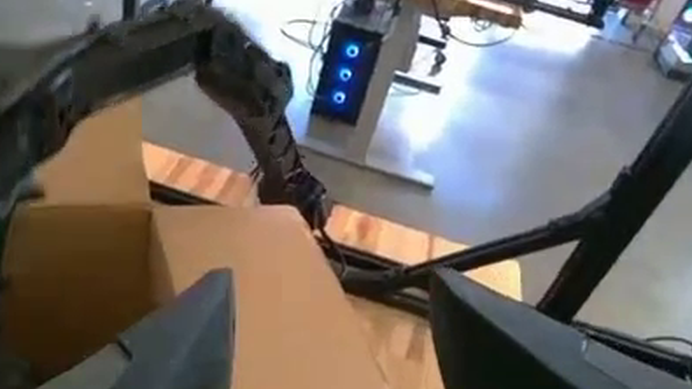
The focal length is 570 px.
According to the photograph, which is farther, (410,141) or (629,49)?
(629,49)

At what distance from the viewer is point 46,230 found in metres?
0.35

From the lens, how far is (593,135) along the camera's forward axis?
3.20 m

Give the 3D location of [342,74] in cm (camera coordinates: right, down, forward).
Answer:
(-2.2, -53.1, 253.2)

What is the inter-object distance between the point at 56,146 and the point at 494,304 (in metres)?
0.29

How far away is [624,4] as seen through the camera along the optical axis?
13.190 ft

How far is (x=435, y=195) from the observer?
2409 mm

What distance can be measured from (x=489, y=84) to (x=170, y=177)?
2817 mm

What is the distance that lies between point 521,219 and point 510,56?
1757 mm

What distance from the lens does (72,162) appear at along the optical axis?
0.38 m

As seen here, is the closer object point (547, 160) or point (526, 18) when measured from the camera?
point (526, 18)

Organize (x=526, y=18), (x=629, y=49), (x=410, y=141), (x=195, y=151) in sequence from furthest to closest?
(x=629, y=49)
(x=410, y=141)
(x=195, y=151)
(x=526, y=18)

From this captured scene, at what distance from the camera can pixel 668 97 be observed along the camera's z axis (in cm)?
389.8

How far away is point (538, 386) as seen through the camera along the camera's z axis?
0.07 metres

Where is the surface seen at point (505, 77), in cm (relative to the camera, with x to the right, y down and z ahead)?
(94.4, -69.8, 352.3)

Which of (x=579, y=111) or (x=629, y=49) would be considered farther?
(x=629, y=49)

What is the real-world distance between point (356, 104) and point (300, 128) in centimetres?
27.5

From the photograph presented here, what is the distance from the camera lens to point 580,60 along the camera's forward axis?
406.3cm

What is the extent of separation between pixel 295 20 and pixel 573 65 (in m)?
1.94

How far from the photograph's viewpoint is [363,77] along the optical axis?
2.50 meters

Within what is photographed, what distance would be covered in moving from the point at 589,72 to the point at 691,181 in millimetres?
1149

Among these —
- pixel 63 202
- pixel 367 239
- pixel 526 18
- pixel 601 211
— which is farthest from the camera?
pixel 526 18

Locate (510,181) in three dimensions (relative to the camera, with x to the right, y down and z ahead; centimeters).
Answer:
(73.0, -5.8, 263.5)
